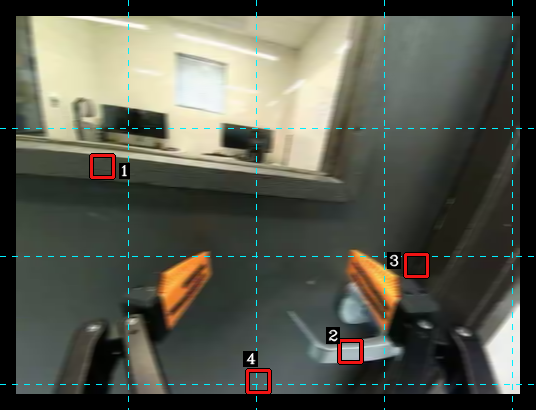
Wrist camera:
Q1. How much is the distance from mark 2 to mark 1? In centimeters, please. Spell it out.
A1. Twenty-eight centimetres.

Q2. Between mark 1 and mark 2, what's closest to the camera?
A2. Mark 1.

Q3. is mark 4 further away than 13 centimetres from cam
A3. Yes.

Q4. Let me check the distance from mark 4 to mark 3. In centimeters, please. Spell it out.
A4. Thirty centimetres.

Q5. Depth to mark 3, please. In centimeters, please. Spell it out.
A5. Twenty-six centimetres.

